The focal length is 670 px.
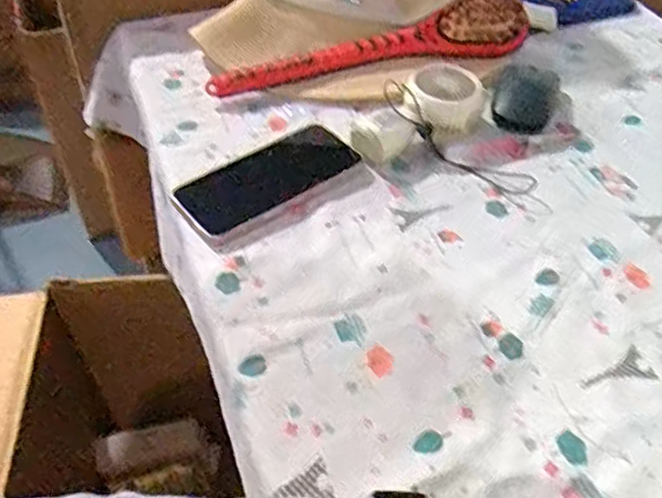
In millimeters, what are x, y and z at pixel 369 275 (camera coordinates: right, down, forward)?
(29, 20, 500)

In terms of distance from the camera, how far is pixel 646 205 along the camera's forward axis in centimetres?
56.3

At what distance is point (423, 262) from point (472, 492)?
183 mm

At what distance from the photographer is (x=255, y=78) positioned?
66.1 centimetres

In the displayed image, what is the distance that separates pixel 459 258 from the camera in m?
0.516

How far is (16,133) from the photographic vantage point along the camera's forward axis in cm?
182.2

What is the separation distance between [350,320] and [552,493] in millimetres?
168

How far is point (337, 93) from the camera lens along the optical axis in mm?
661

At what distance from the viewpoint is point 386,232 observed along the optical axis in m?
0.533

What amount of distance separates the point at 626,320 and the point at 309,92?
0.361 metres

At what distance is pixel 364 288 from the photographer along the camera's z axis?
19.30 inches

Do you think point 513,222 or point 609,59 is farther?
point 609,59

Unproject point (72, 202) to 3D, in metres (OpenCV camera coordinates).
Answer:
(-0.618, -0.110, 1.604)

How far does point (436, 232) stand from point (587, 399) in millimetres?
172

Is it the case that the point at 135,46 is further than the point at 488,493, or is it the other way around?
the point at 135,46

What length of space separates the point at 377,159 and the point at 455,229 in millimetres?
97

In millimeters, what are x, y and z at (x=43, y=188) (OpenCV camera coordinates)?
(-775, -163, 1807)

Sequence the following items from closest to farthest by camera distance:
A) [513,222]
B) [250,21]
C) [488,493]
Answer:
1. [488,493]
2. [513,222]
3. [250,21]

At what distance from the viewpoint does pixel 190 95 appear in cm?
67.7

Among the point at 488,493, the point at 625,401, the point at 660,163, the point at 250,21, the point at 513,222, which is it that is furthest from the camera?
the point at 250,21

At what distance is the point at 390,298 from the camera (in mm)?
484

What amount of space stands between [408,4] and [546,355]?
0.482 metres

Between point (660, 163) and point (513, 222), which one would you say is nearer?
point (513, 222)
